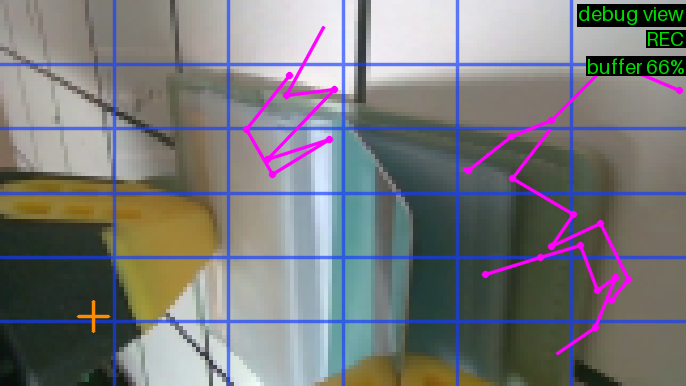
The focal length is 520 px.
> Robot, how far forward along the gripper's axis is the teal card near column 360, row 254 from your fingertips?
About 3.3 cm, forward only.
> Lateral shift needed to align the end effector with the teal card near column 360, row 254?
My estimate is 0.9 cm to the left.
